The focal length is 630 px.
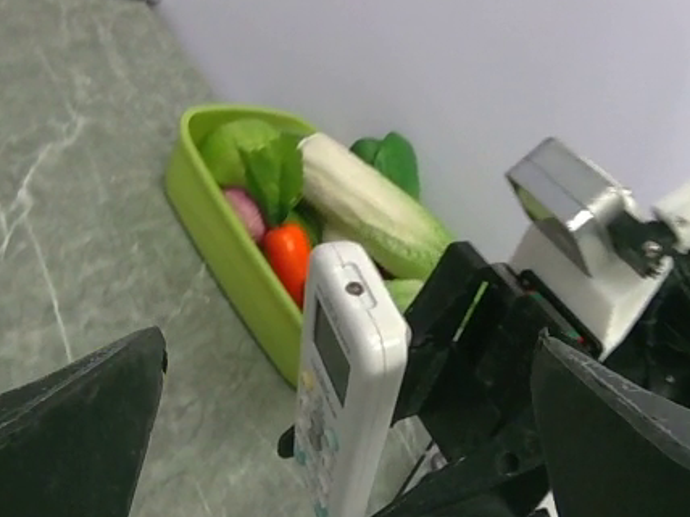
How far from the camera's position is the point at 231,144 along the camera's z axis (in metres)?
0.670

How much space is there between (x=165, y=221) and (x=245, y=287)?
116mm

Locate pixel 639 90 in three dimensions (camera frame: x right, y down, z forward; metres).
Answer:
(0.329, -0.188, 0.693)

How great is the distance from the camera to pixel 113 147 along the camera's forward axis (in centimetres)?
67.3

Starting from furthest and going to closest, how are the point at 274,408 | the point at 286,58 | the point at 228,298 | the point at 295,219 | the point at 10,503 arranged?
the point at 286,58 > the point at 295,219 > the point at 228,298 > the point at 274,408 > the point at 10,503

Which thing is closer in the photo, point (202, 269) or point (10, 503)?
point (10, 503)

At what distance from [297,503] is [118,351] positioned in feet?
1.571

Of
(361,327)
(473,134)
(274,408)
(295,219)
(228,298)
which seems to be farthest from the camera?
(473,134)

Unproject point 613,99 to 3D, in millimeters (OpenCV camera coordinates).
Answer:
(305, -181, 706)

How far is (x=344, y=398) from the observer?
187 mm

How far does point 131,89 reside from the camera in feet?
2.473

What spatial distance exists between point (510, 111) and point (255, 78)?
0.363m

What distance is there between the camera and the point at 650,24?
673mm

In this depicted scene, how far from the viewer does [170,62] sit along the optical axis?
0.851 meters

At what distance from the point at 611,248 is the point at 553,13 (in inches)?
22.78

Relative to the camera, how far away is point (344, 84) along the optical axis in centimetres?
84.4

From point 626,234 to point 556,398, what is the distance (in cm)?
10.7

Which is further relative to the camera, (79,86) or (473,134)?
(473,134)

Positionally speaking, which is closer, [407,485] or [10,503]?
[10,503]

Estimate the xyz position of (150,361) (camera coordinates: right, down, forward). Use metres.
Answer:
(-0.043, 0.023, 0.141)

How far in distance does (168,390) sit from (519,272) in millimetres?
364

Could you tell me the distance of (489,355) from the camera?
0.273 meters

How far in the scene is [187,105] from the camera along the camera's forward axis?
0.819 m
